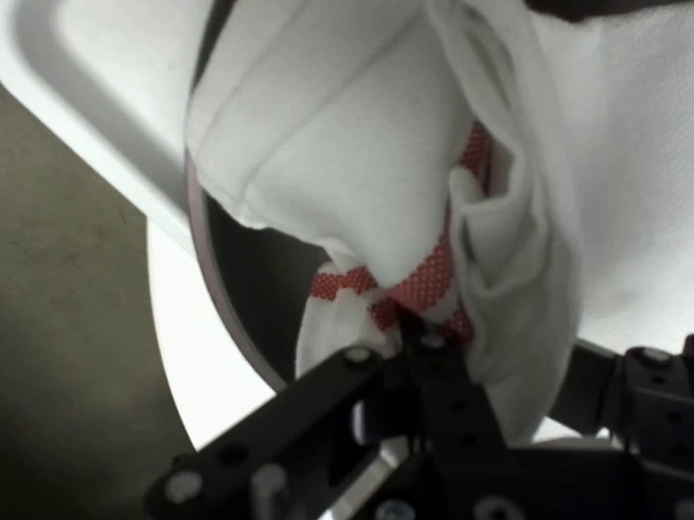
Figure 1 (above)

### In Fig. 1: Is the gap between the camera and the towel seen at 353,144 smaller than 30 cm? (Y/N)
Y

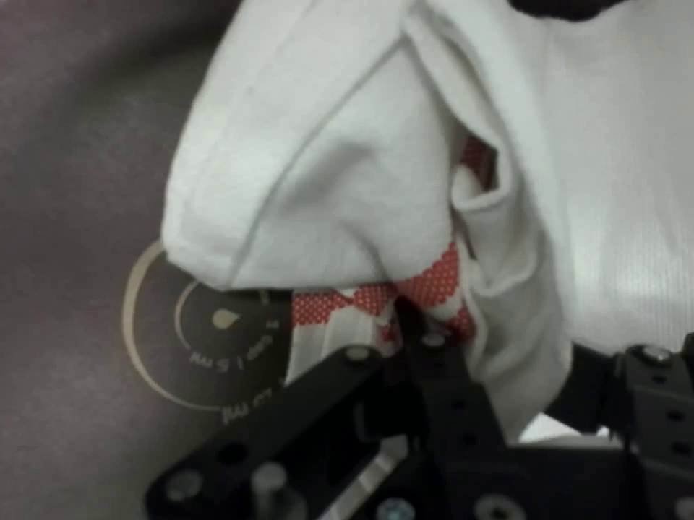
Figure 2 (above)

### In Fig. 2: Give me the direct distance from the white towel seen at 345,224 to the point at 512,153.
Around 4.3 cm

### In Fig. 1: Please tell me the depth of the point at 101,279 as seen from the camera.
Around 127.7 cm

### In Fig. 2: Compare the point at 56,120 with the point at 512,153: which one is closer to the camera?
The point at 512,153

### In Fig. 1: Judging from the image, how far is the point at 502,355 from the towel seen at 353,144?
Around 6.3 cm

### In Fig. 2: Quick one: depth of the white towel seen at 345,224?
Around 13.5 cm

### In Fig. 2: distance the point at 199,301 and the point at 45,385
Around 4.9 cm

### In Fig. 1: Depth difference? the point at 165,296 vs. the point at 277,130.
Around 14.0 cm

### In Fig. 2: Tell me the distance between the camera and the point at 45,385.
Around 15.6 cm

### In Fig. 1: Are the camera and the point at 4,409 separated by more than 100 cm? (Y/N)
Y

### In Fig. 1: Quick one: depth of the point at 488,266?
Around 13.0 cm

